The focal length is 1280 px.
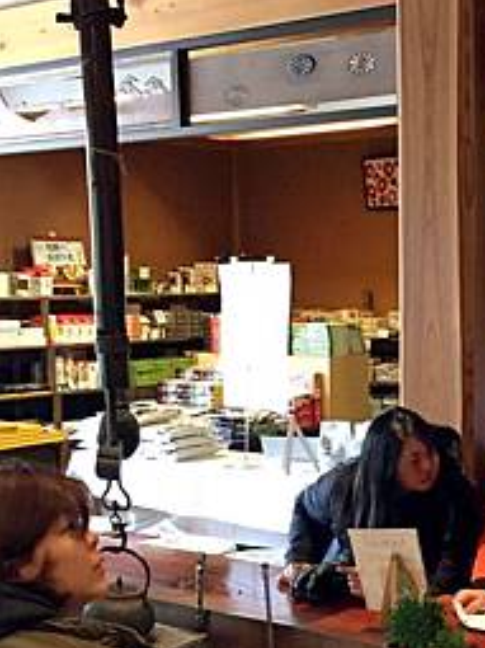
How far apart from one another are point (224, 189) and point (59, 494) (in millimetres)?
9751

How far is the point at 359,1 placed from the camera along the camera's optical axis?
4396 millimetres

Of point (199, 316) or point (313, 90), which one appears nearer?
point (313, 90)

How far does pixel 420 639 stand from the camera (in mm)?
2493

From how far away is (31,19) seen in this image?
557 centimetres

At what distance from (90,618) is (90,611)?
25 cm

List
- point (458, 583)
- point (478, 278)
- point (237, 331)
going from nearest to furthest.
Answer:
point (458, 583), point (478, 278), point (237, 331)

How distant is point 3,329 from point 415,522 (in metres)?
5.46

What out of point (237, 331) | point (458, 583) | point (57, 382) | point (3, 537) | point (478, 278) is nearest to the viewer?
point (3, 537)

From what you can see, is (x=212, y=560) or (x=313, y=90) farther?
(x=313, y=90)

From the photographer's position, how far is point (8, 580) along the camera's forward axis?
1.78 metres

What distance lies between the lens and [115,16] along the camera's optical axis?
6.88ft

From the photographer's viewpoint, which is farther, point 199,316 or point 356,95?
point 199,316

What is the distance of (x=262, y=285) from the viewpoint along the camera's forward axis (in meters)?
5.05

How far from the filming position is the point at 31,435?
315 inches

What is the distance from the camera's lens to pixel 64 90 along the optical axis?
5.35m

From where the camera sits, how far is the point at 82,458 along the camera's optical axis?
18.7 feet

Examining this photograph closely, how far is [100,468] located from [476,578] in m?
1.57

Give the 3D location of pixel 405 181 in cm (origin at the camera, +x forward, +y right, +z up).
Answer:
(423, 53, 46)

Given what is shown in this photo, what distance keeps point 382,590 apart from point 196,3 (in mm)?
2713

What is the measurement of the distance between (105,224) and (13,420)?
22.5ft

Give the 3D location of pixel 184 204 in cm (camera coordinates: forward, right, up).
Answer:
(1101, -49, 100)

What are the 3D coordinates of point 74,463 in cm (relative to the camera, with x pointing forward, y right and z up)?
(577, -75, -63)
